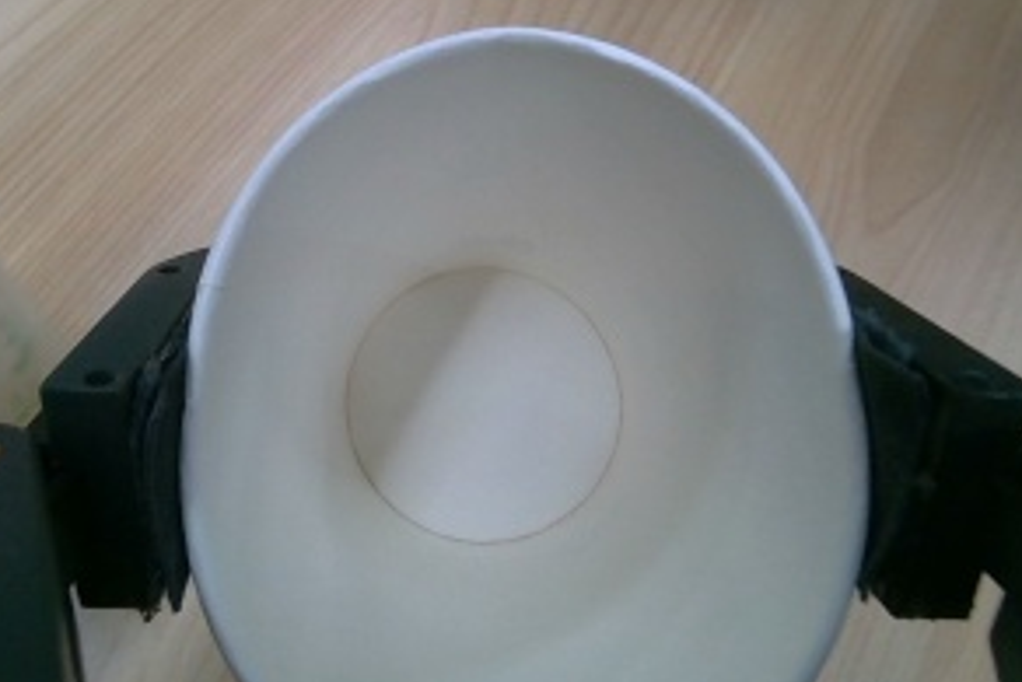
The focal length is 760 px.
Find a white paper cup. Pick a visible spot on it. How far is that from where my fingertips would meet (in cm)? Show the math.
Where the fingertips would meet: at (480, 300), depth ≈ 11.2 cm
White paper cup: at (512, 393), depth ≈ 13.8 cm
Ahead = object depth - fingertip depth = 13.8 - 11.2 = 2.6 cm
Right of the fingertips ≈ 0.8 cm
Down from the fingertips ≈ 1.7 cm
Total distance = √(ahead² + right² + down²) = √(2.6² + 0.8² + 1.7²) = 3.2 cm
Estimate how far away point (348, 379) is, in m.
0.137
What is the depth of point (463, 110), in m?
0.090
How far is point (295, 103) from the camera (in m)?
0.196
